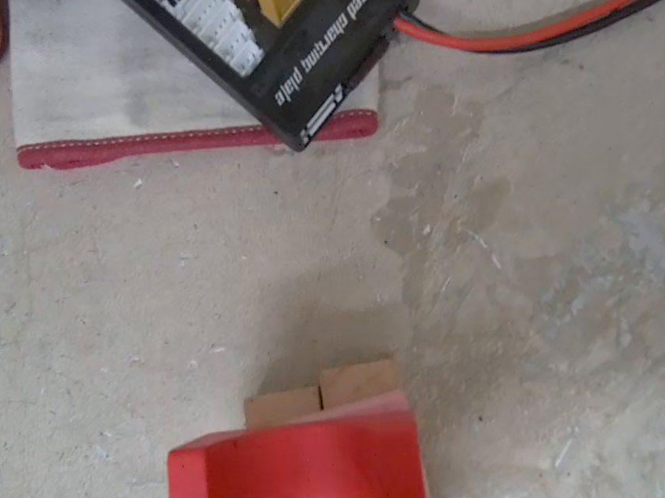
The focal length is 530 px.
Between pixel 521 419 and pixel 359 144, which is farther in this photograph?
pixel 359 144

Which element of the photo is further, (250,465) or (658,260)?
(658,260)

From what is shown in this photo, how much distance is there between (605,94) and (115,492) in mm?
215

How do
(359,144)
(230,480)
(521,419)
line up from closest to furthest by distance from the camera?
(230,480), (521,419), (359,144)

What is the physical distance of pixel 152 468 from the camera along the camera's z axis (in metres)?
0.185

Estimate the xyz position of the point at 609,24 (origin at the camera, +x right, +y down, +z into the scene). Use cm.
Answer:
(9.6, -7.2, 18.4)

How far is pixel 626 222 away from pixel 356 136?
0.096 m

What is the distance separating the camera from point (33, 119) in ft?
0.642

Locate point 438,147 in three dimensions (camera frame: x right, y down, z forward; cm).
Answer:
(3.8, -3.3, 18.9)

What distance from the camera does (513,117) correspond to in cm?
18.7

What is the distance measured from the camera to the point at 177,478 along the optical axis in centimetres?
12.4

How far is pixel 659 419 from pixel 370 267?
0.105 m

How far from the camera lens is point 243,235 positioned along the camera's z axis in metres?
0.194

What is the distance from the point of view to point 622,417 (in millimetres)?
167

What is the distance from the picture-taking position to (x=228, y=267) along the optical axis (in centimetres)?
19.3

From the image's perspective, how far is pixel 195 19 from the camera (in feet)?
0.584

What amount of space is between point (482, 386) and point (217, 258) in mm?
102

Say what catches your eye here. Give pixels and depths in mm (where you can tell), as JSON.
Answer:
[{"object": "red-black cable", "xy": [585, 19]}, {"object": "red block", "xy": [302, 475], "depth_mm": 131}]
